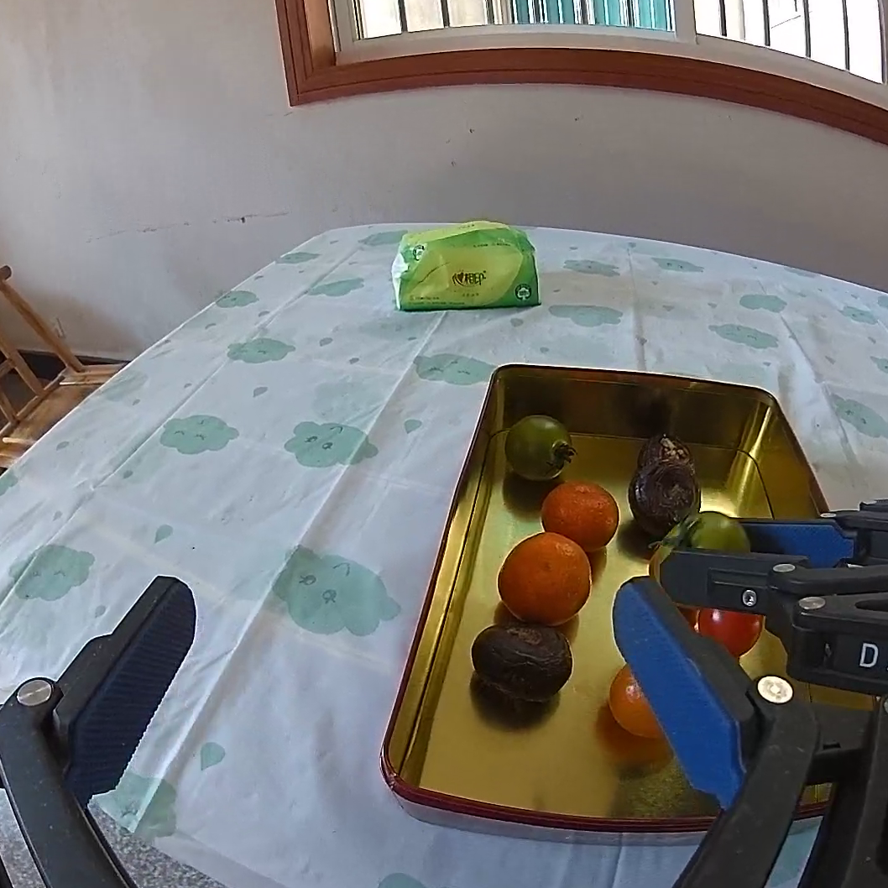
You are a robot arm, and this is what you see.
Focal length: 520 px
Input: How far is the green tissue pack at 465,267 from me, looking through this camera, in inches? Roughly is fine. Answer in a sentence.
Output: The z-distance from the camera to the green tissue pack at 465,267 is 18 inches.
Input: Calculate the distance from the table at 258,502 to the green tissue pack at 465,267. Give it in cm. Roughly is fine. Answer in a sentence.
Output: The vector from the table at 258,502 to the green tissue pack at 465,267 has a length of 29 centimetres.
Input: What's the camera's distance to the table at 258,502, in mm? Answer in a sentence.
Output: The camera sees the table at 258,502 at a depth of 295 millimetres.
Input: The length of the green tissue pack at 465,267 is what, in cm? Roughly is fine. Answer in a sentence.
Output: Taking its longest dimension, the green tissue pack at 465,267 measures about 14 centimetres.
